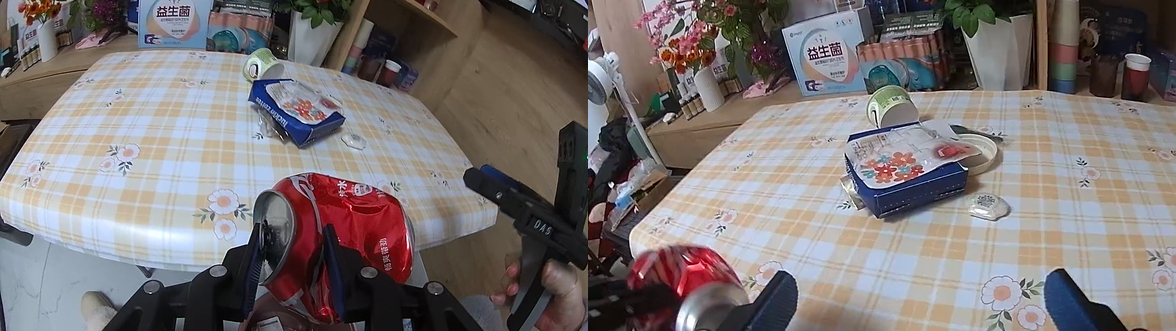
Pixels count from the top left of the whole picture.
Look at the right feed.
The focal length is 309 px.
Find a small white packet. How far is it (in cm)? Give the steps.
Location: (988, 208)
Edges: (974, 204), (1010, 211)
Apparent span = √((1010 − 974)² + (211 − 204)²) = 37 px
Real span ≈ 4.3 cm
Depth = focal length × real span / apparent span = 309 × 4.3 / 37 = 35.9 cm
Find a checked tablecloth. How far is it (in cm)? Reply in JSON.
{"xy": [1122, 193], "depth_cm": 34.8}
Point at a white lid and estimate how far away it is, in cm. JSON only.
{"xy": [982, 159], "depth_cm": 44.0}
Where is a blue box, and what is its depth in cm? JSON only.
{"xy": [912, 187], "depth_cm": 35.0}
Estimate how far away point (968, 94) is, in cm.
64.4
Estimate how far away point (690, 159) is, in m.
1.183
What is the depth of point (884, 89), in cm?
50.6
